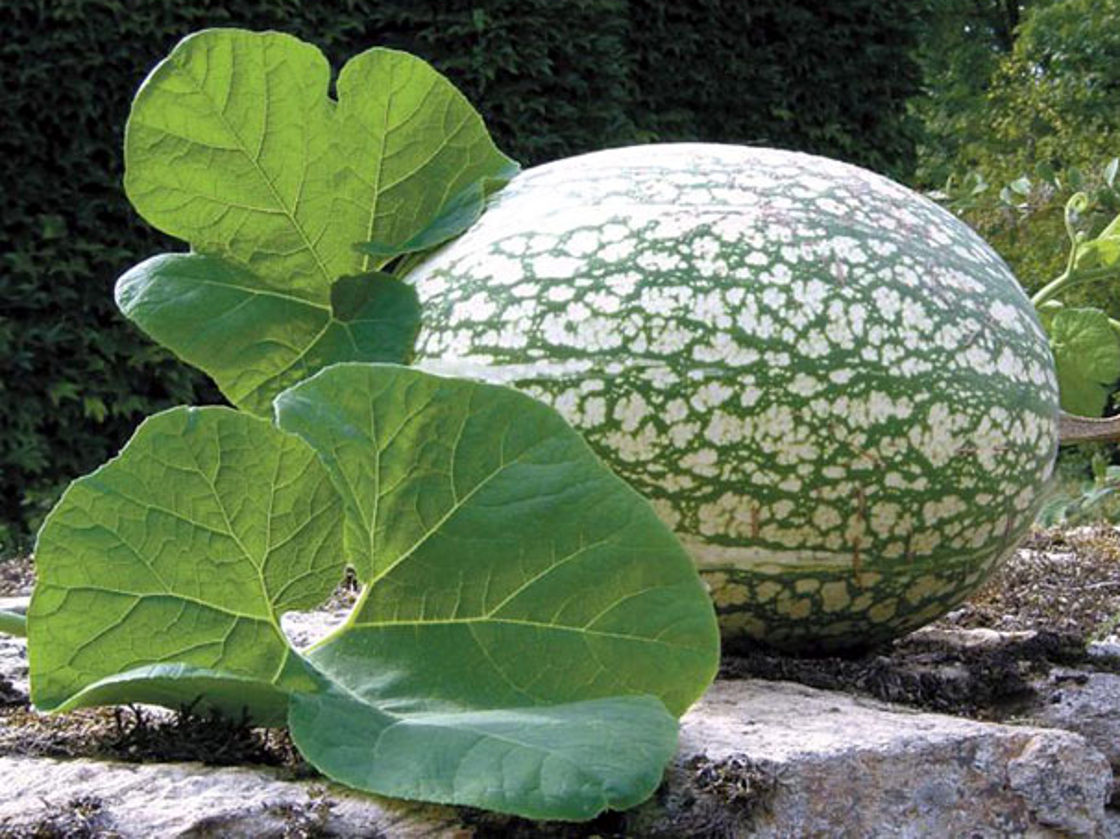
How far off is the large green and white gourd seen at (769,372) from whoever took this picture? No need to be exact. 76 centimeters
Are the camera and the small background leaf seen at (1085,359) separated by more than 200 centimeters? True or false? false
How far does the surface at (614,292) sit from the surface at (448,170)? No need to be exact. 10 centimeters
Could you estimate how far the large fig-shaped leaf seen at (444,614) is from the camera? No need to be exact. 66 centimeters
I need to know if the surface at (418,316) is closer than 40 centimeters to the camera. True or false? false
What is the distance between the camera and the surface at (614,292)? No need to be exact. 76 centimeters
